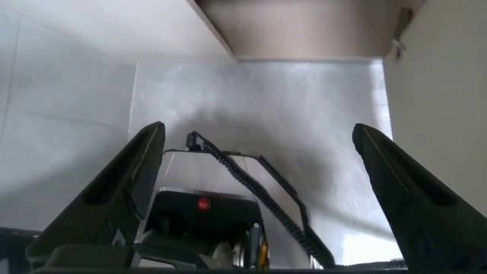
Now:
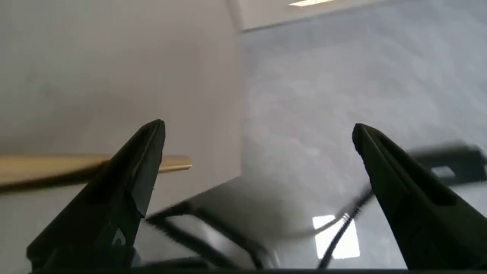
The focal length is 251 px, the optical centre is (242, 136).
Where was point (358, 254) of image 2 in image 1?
out of view
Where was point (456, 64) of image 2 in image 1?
out of view
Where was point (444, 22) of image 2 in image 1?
out of view
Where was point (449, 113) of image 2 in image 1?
out of view
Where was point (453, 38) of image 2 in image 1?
out of view
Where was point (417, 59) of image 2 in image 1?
out of view
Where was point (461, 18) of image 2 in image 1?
out of view
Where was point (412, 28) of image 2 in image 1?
out of view
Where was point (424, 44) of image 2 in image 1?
out of view
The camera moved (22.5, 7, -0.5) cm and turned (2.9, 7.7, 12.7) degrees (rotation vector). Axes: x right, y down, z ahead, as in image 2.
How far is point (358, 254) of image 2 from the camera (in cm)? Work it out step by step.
In image 1: out of view, so can't triangulate
Depth: about 67.0 cm
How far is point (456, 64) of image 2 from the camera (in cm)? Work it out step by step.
In image 1: out of view, so can't triangulate
Depth: about 68.6 cm
